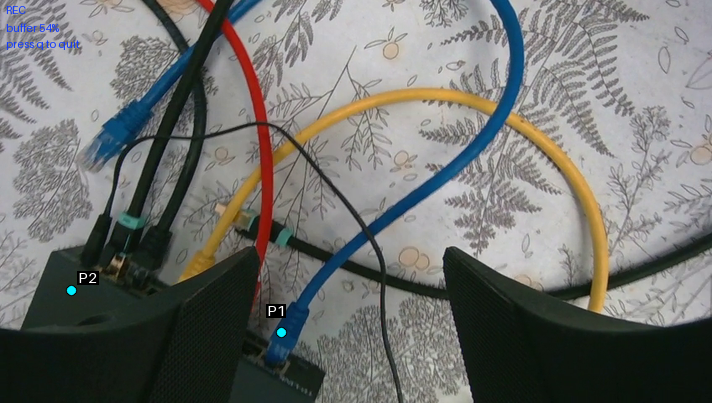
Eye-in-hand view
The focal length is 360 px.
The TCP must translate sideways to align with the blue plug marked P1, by 36 mm to the left.
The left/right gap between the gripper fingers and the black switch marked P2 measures 147 mm to the left.
